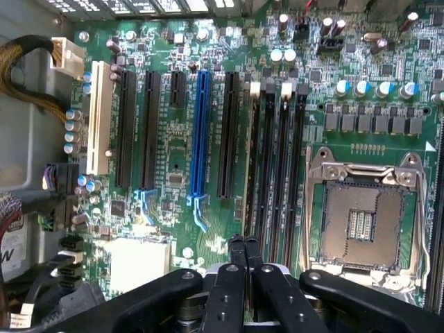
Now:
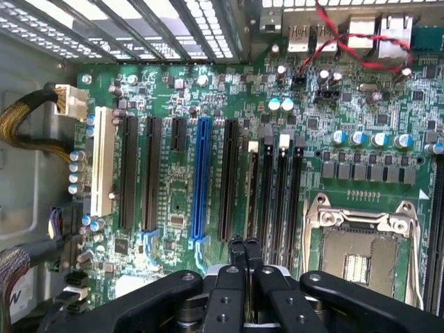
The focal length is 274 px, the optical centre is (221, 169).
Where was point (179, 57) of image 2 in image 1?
[179, 9]
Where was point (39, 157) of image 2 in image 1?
[33, 111]
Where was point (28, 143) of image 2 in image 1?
[22, 92]
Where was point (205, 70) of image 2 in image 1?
[206, 24]
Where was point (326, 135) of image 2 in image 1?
[329, 88]
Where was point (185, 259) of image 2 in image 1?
[183, 219]
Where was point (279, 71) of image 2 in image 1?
[282, 19]
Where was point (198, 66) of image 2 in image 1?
[198, 20]
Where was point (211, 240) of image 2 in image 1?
[211, 199]
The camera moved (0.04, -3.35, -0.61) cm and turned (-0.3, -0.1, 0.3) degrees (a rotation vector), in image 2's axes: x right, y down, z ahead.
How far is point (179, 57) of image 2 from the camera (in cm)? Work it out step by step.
Match in image 1: (179, 9)
Lens distortion: small
Corrected for the turn = (179, 9) rotated by (0.3, 0.1, -0.3) degrees = (179, 7)
Parallax in y = 7 - 57 = -50 px
Pixels from centre = 7 - 169 = -162 px
Depth = (focal length * move down - pixels from centre * move ahead) / parallax = (274 * (-3.35) - (-162) * (-0.61)) / (-50) = (-917.9 - 98.82) / (-50) = -1016.72 / (-50) = 20.3 cm
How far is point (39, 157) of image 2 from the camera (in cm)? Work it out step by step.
Match in image 1: (33, 111)
Lens distortion: small
Corrected for the turn = (33, 111) rotated by (0.3, 0.1, -0.3) degrees = (33, 111)
Parallax in y = 111 - 157 = -46 px
Pixels from centre = 111 - 169 = -58 px
Depth = (focal length * move down - pixels from centre * move ahead) / parallax = (274 * (-3.35) - (-58) * (-0.61)) / (-46) = (-917.9 - 35.38) / (-46) = -953.28 / (-46) = 20.7 cm
